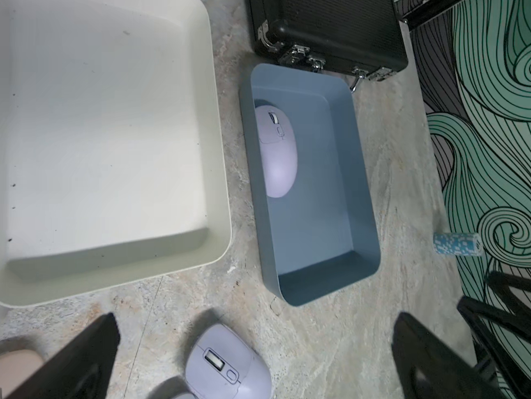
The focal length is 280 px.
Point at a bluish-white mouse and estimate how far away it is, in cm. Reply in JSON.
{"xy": [277, 136], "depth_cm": 33.1}
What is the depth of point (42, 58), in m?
0.247
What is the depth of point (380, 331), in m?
0.419
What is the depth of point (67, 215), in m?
0.237
